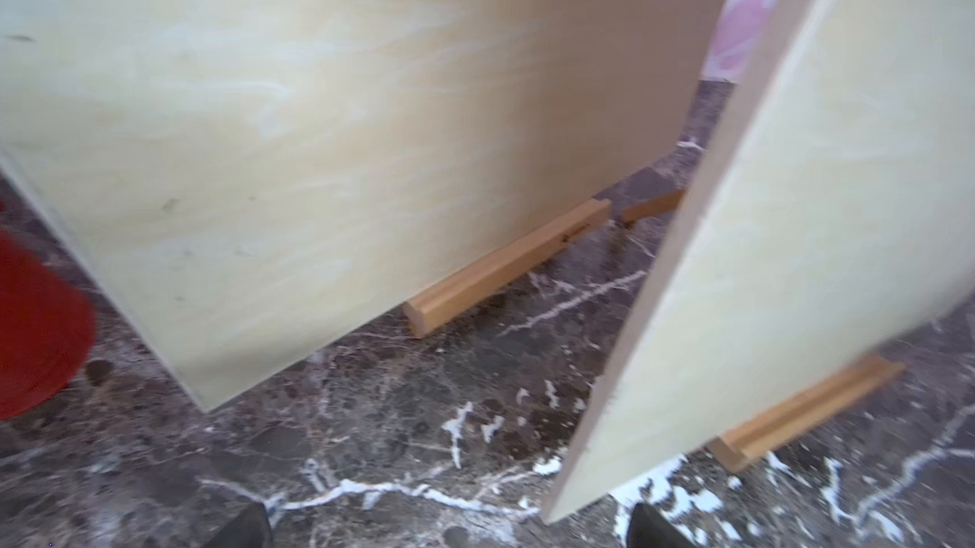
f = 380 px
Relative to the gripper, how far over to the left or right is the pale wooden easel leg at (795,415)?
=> 24.4 cm to the right.
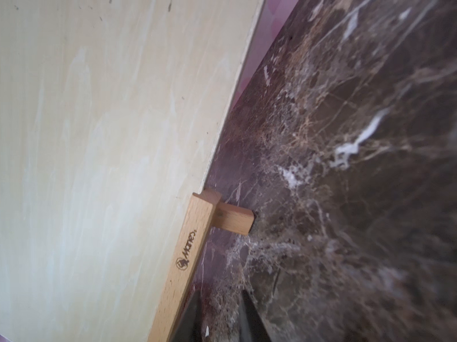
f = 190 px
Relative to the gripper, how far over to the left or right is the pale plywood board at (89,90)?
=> 7.8 cm to the left.
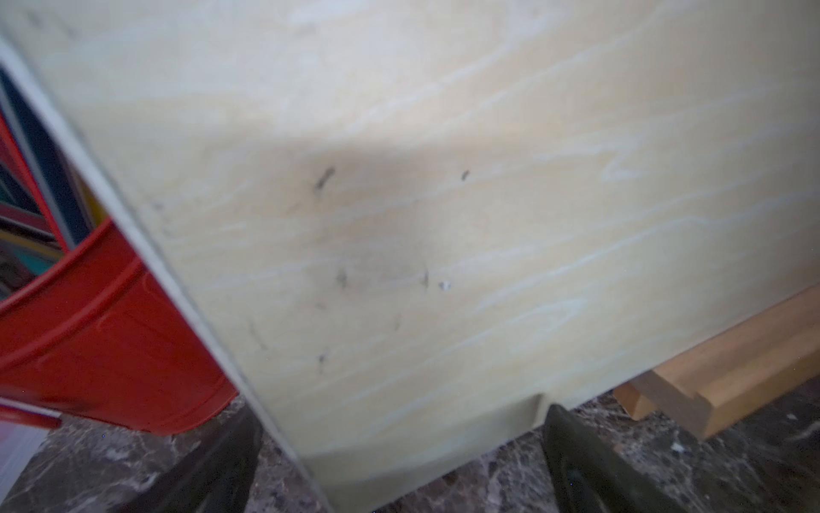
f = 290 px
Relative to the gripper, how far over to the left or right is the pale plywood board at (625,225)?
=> 5.9 cm to the right.
